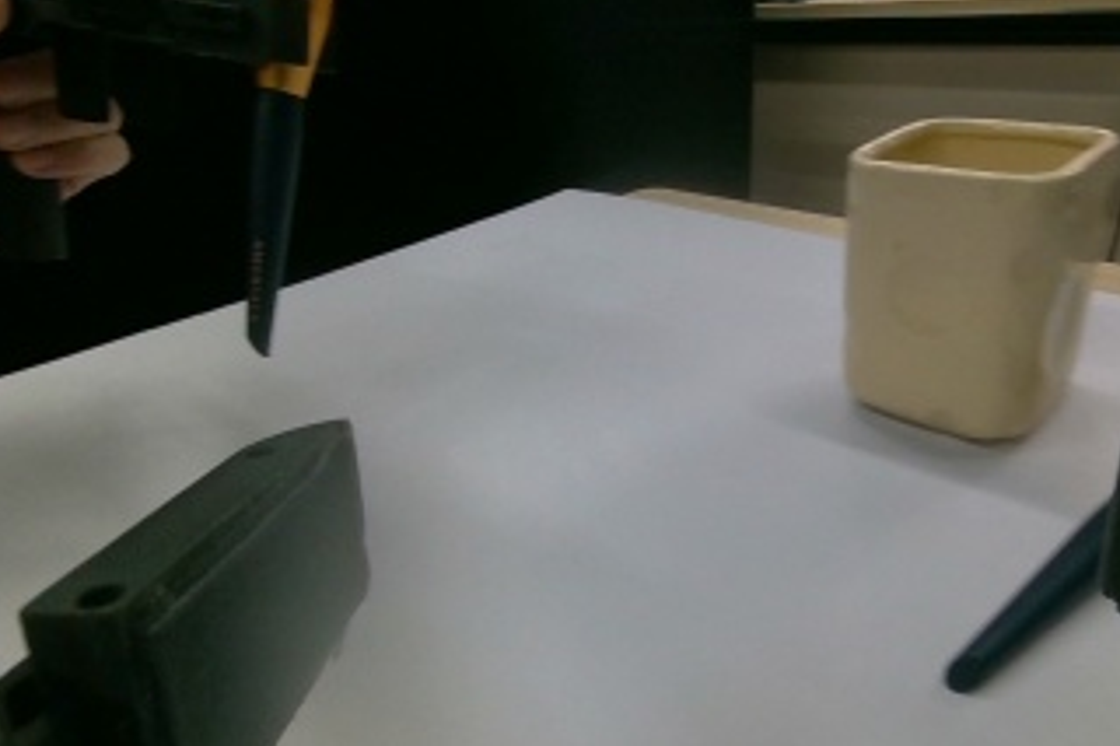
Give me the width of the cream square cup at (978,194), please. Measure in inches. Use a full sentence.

The true width of the cream square cup at (978,194) is 3.5in.

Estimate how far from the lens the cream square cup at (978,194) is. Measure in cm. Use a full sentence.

In camera coordinates, the cream square cup at (978,194) has a depth of 25.4cm.

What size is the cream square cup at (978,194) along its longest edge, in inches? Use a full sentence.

A ruler laid along the cream square cup at (978,194) would read about 5.2in.

